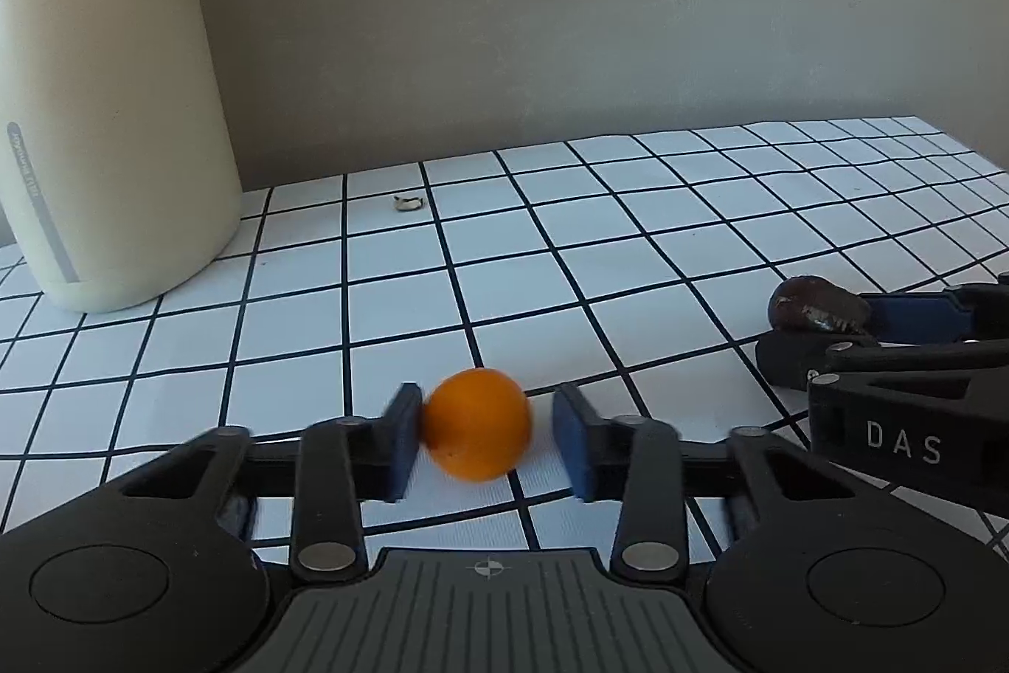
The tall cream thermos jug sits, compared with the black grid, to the left in the photo.
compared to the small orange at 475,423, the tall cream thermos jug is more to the left in this shot.
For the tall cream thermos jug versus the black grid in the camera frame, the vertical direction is up.
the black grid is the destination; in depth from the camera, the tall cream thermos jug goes farther
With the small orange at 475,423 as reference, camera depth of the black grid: farther.
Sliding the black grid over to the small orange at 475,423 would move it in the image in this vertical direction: down.
